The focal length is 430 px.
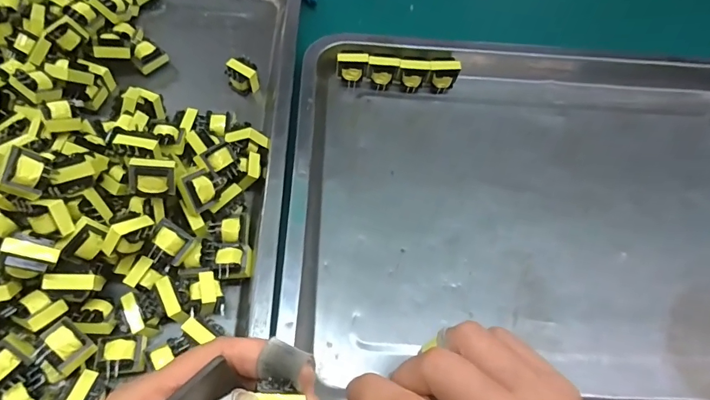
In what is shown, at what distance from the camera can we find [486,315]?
27.8 cm

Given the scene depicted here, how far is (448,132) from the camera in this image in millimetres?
349

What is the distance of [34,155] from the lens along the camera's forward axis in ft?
0.747

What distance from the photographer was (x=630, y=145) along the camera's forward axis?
0.352 meters

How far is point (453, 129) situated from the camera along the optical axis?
35.1cm

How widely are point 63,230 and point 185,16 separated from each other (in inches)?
9.30

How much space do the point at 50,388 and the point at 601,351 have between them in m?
0.320

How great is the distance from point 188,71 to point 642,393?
1.284ft

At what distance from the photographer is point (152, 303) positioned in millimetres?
242

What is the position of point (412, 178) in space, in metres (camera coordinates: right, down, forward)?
(0.042, -0.016, 0.322)

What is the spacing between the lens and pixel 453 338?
0.192 m

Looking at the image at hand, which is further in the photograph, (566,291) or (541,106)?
(541,106)

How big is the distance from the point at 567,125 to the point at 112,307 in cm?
35.9

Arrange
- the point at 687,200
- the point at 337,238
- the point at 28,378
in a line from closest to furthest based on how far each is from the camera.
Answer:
the point at 28,378
the point at 337,238
the point at 687,200

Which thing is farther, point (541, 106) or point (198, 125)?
point (541, 106)

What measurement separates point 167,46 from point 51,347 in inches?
9.95

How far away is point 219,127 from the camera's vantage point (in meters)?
0.304

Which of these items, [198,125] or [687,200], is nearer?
[198,125]

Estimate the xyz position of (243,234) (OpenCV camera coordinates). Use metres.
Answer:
(-0.071, 0.022, 0.268)

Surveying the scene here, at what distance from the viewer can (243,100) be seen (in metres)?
0.342

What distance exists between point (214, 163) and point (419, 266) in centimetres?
15.0

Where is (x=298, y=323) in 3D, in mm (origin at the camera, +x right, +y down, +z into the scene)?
(-32, 71, 244)

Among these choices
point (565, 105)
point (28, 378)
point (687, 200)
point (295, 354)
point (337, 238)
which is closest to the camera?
point (295, 354)
